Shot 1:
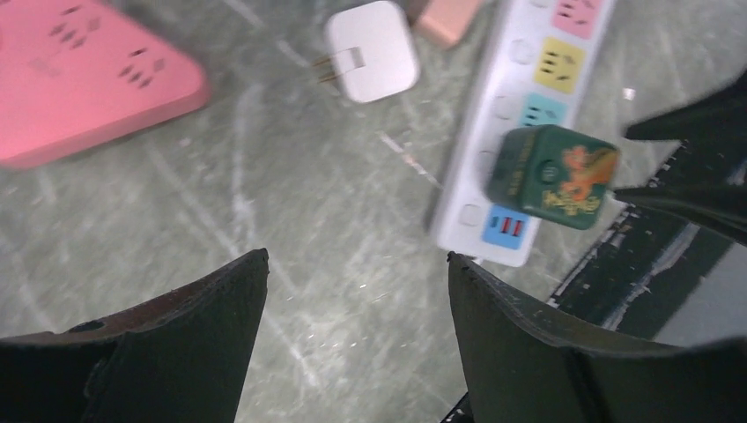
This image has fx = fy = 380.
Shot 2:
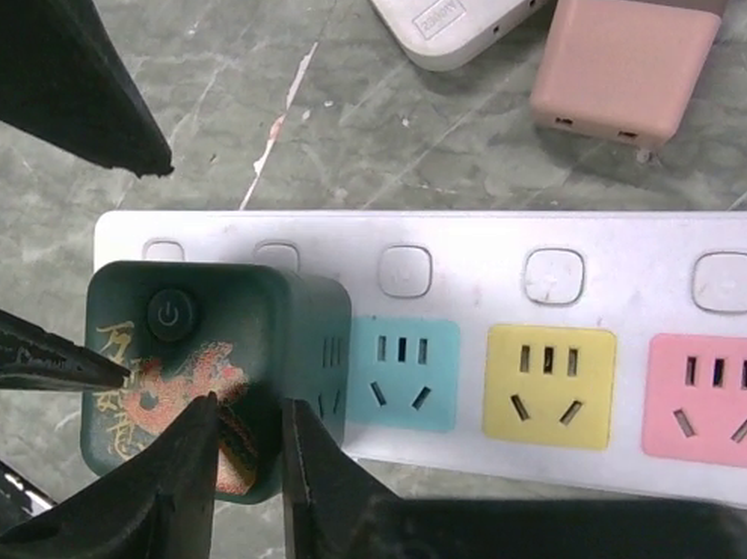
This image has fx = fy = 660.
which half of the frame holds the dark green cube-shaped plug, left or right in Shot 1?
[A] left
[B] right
B
